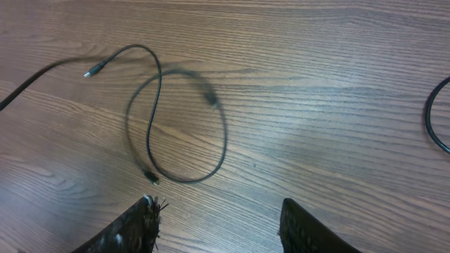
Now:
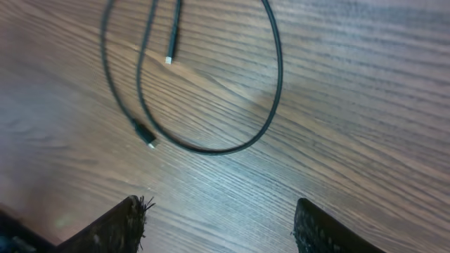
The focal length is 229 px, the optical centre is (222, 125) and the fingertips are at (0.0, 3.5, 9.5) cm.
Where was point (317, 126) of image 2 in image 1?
[253, 154]
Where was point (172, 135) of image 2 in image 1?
[169, 174]
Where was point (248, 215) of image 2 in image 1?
[223, 226]
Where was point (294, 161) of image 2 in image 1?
[245, 179]
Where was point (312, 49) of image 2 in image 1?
[242, 111]
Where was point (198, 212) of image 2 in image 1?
[189, 231]
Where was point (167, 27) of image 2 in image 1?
[164, 108]
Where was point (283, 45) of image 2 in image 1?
[226, 111]
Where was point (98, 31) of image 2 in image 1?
[124, 115]
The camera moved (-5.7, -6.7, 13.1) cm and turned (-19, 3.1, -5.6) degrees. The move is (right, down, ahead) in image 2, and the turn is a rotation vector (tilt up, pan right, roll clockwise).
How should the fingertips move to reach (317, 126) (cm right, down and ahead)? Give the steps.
Match in image 1: (253, 154)
Lens distortion: small
Corrected for the turn = (253, 154) rotated by (19, -3.1, 5.6) degrees = (241, 80)
Shift in x = 241 − 317 = -76 px
Pixels from centre = 241 − 222 = 19 px
Depth = (focal length × move right − pixels from centre × move ahead) / shift = (229 × (-5.7) − 19 × 13.1) / (-76) = (-1305.3 − 248.9) / (-76) = -1554.2 / (-76) = 20.4 cm
Right of the camera = (x − centre x) × depth / focal length = (317 − 222) × 20.4 / 229 = 8.5 cm
Down from the camera = (y − centre y) × depth / focal length = (126 − 125) × 20.4 / 229 = 0.1 cm
Offset = (right, down, depth) − fingertips = (8.5, 0.1, 20.4) − (0.0, 3.5, 9.5) = (8.5, -3.4, 10.9) cm
Between the fingers? no
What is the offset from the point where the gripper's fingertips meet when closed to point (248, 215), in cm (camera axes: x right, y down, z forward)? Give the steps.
Match in image 1: (223, 226)
Lens distortion: small
Corrected for the turn = (223, 226) rotated by (19, -3.1, 5.6) degrees = (205, 144)
Shift in y = 144 − 215 = -71 px
Pixels from centre = 144 − 125 = 19 px
Depth = (focal length × move down − pixels from centre × move ahead) / shift = (229 × (-6.7) − 19 × 13.1) / (-71) = (-1534.3 − 248.9) / (-71) = -1783.2 / (-71) = 25.1 cm
Right of the camera = (x − centre x) × depth / focal length = (248 − 222) × 25.1 / 229 = 2.8 cm
Down from the camera = (y − centre y) × depth / focal length = (215 − 125) × 25.1 / 229 = 9.9 cm
Offset = (right, down, depth) − fingertips = (2.8, 9.9, 25.1) − (0.0, 3.5, 9.5) = (2.8, 6.4, 15.6) cm
Between the fingers? no
